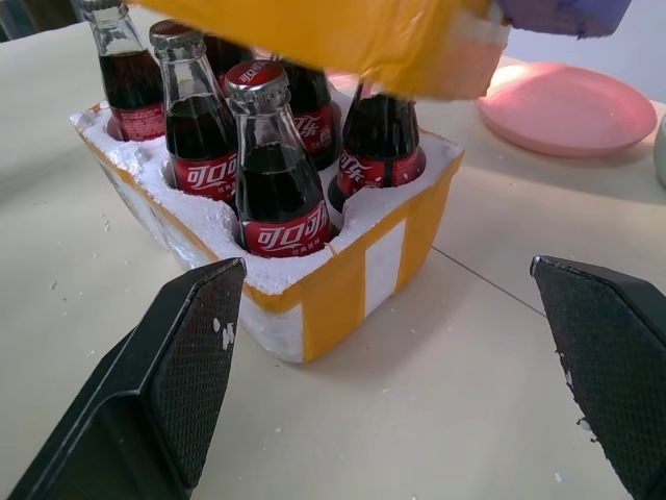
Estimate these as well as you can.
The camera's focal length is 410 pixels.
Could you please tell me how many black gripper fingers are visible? There are two black gripper fingers visible.
Given the surface at [175, 232] and the pink plate @ [562, 103], return the one closer to the camera. surface at [175, 232]
Tell me by how much the surface at [415, 390] is farther from the camera than the surface at [224, 238]. Give it in cm. Just the number. 4.2
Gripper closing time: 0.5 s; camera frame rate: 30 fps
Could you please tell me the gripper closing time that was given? The gripper closing time given is 0.5 s.
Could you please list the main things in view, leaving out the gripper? Cola bottles, a foam holder with yellow tape, a pink plate
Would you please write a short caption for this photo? Glass bottles of dark cola stand in a taped white foam holder on a pale tabletop.
